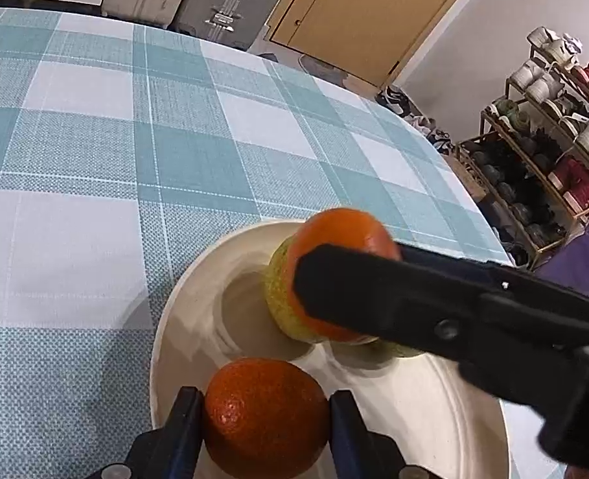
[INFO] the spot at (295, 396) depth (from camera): 10.9 centimetres.
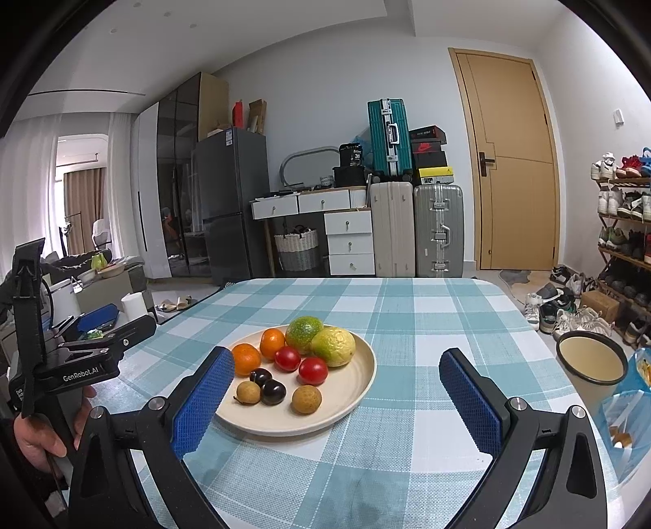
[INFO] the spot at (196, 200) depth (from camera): 226.8 centimetres.
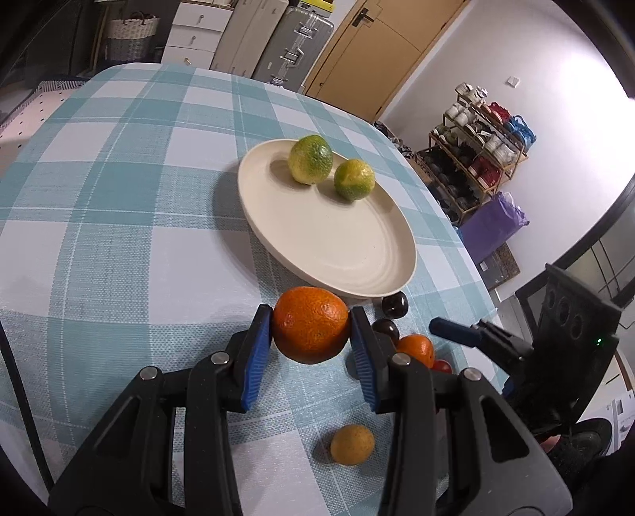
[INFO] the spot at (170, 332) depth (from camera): 13.3 centimetres.
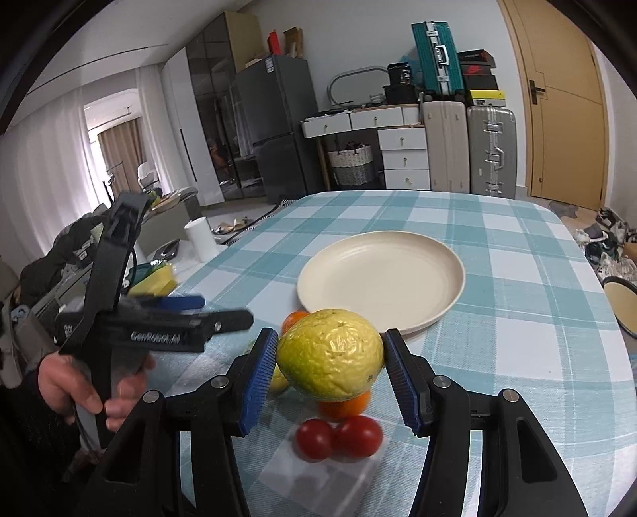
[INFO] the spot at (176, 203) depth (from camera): 112.5 centimetres.
